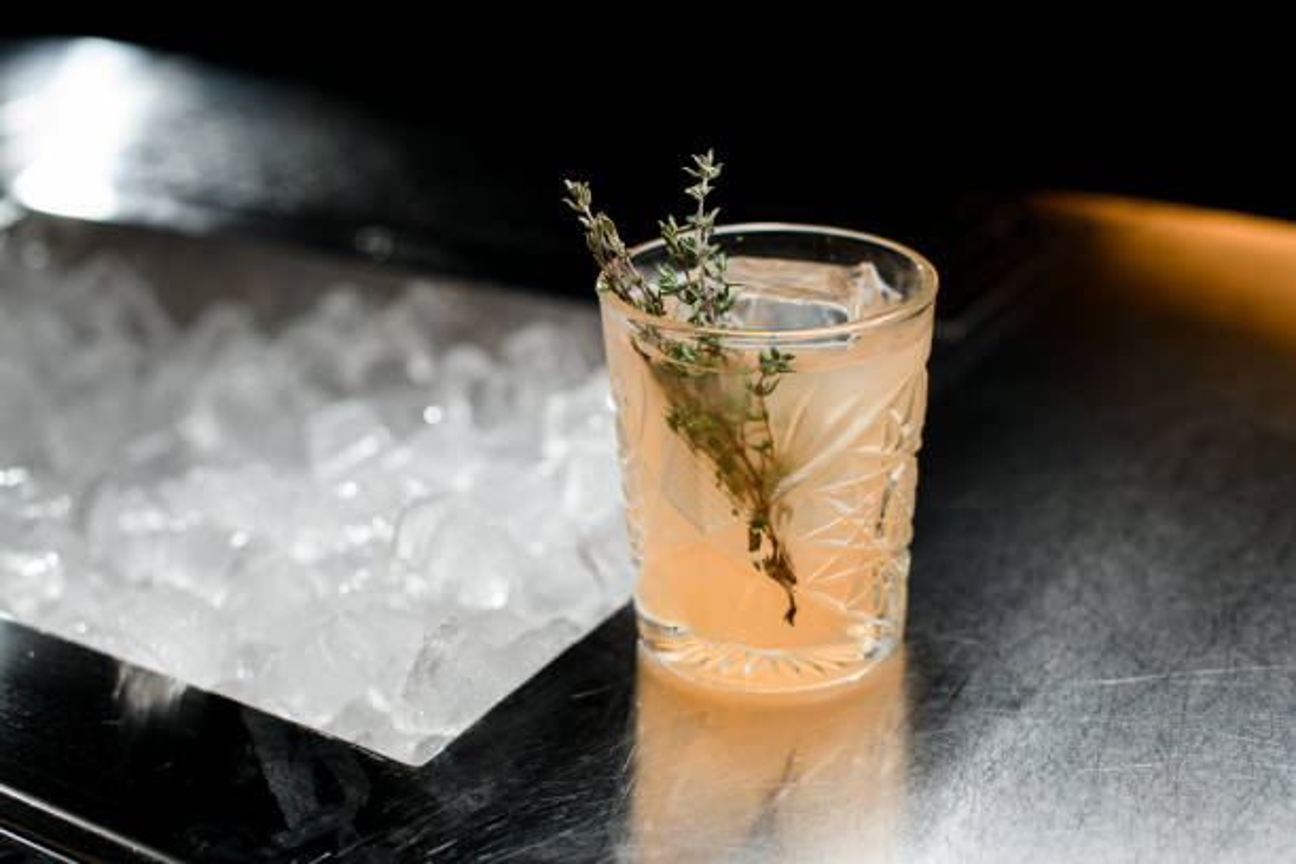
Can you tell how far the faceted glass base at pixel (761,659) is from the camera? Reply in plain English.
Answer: It's 0.557 m away.
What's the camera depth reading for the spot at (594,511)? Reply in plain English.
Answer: Depth: 0.717 m.
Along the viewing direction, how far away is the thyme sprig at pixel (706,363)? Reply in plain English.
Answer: Estimated at 0.515 m.
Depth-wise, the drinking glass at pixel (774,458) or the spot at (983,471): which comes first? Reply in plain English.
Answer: The closer one is the drinking glass at pixel (774,458).
